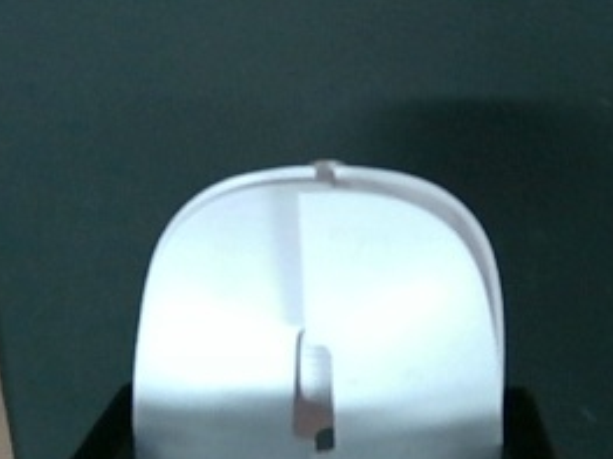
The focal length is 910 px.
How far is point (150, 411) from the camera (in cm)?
13.5
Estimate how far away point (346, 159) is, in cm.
19.6
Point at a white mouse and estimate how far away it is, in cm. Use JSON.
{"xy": [318, 348], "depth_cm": 13.3}
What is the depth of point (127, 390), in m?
0.16
